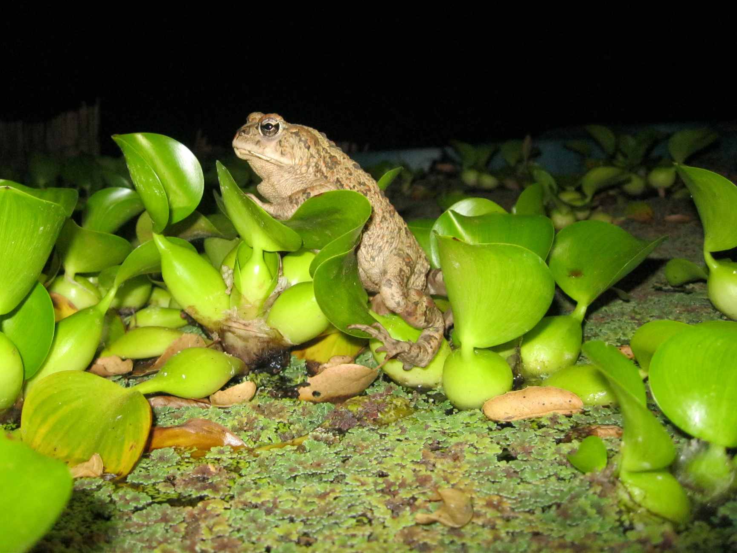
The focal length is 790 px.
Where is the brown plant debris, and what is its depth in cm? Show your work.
Location: (531, 403)
Edges: (482, 408), (581, 400)
Size in the image = sqrt((581 - 482)^2 + (408 - 400)^2) = 99 px
Actual size: about 2.3 cm
Depth = focal length * actual size / size in the image = 790 * 2.3 / 99 = 18.4 cm
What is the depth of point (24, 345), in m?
0.186
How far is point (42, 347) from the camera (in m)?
0.186
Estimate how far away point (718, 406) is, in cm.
14.7
